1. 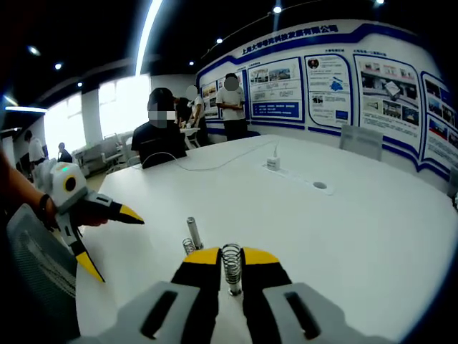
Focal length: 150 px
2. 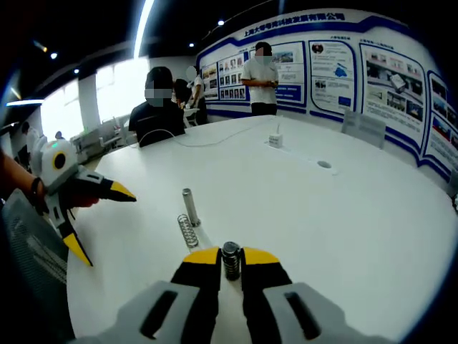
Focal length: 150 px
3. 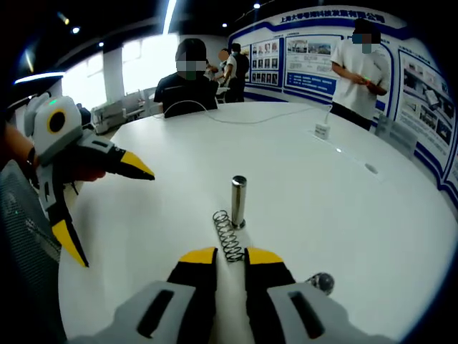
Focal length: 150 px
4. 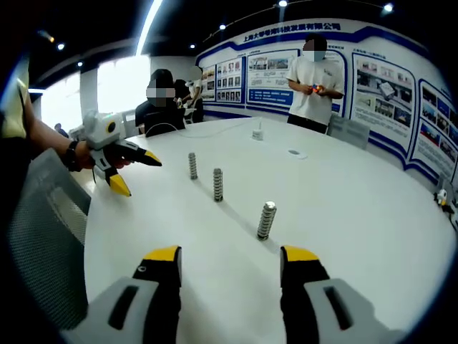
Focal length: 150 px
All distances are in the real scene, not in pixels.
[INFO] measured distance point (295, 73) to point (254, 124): 844 millimeters
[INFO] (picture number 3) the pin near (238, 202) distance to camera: 124 millimeters
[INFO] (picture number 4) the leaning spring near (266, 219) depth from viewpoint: 169 millimeters
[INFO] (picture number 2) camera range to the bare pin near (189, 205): 179 millimeters
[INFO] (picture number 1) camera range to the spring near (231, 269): 117 millimeters
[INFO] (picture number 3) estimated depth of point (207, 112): 543 millimeters
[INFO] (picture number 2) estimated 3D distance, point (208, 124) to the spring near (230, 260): 808 millimeters
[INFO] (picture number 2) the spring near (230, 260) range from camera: 110 millimeters
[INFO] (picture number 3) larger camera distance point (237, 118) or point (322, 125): Point (237, 118)
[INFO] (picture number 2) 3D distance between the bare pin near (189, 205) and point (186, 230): 38 millimeters
